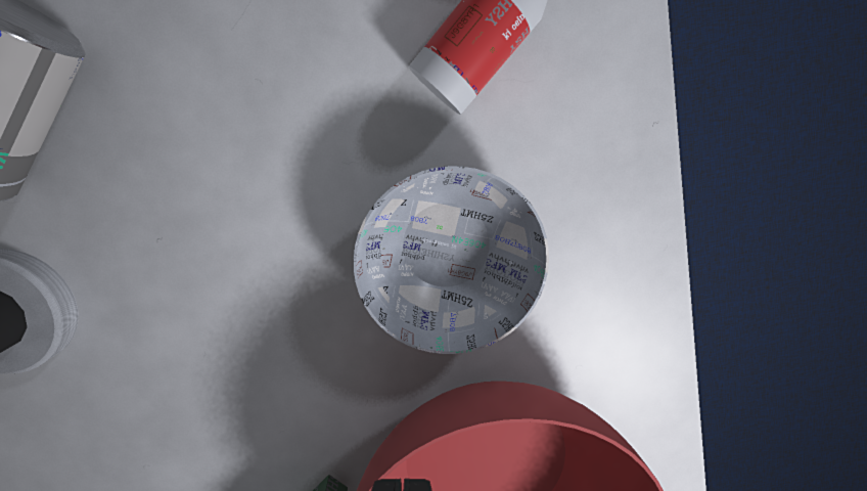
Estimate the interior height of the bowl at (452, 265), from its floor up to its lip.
47 mm.
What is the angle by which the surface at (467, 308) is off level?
48 deg.
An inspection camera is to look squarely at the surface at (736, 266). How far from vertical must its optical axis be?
0 deg.
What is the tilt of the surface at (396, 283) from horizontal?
46 deg.
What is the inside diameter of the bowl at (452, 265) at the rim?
122 mm.
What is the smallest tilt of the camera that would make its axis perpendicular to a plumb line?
75 deg.
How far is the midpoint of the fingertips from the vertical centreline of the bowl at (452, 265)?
32 mm.
